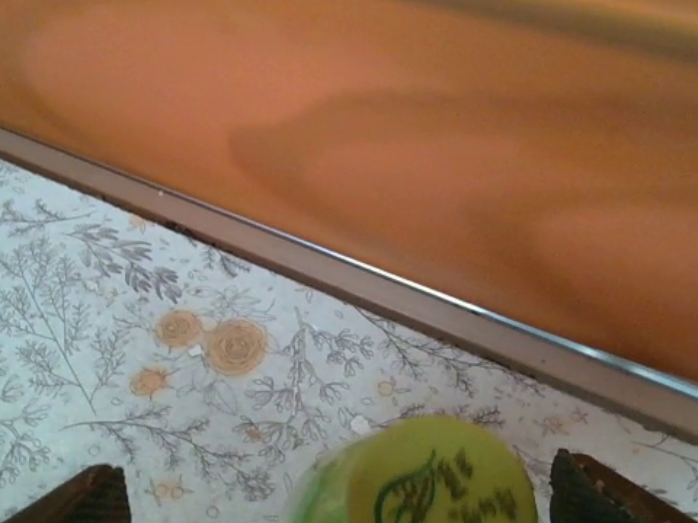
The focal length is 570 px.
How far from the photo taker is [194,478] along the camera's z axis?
299 millimetres

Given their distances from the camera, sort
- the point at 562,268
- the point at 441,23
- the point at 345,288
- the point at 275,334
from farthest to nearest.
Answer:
1. the point at 345,288
2. the point at 275,334
3. the point at 562,268
4. the point at 441,23

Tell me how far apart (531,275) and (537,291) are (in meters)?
0.014

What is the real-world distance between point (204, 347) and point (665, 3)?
0.286 m

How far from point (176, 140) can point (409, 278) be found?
195 mm

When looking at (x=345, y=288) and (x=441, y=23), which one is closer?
(x=441, y=23)

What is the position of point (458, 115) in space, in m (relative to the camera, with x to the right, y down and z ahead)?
(0.055, -0.073, 0.290)

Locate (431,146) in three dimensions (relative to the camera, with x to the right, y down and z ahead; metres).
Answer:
(0.044, -0.062, 0.312)

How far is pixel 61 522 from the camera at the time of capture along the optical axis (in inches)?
2.73

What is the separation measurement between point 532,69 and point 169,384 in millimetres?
258

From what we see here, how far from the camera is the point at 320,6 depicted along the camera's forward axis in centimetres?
28.0

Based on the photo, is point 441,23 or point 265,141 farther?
point 265,141

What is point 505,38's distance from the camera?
251 mm

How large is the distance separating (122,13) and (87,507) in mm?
339

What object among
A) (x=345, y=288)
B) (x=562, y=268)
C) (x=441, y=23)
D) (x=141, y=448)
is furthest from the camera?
(x=345, y=288)

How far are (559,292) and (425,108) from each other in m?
0.141

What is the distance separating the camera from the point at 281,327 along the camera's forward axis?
1.172 feet

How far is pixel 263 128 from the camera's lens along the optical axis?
0.361m

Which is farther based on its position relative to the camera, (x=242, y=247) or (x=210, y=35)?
(x=242, y=247)

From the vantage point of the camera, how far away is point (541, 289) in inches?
13.88

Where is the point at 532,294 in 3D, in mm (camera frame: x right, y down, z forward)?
(115, 21, 359)

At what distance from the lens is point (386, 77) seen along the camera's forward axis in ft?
0.962

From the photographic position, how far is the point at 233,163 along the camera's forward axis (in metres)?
0.401
